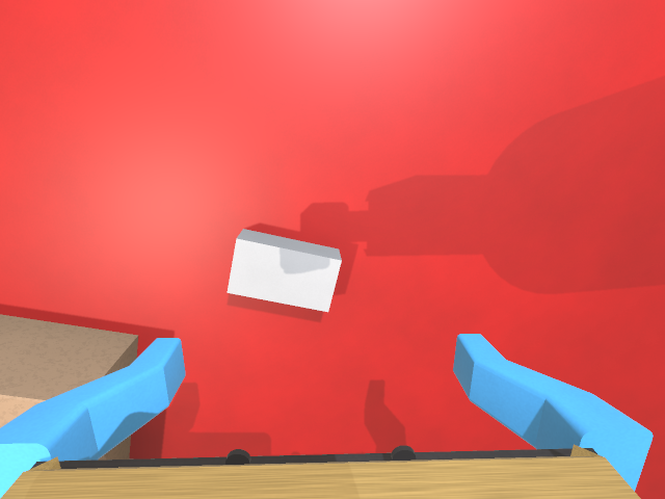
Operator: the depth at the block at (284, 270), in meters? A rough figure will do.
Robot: roughly 0.20 meters
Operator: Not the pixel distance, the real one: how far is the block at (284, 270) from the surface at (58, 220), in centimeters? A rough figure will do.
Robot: roughly 13 centimeters
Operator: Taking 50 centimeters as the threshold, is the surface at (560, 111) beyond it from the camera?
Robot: no
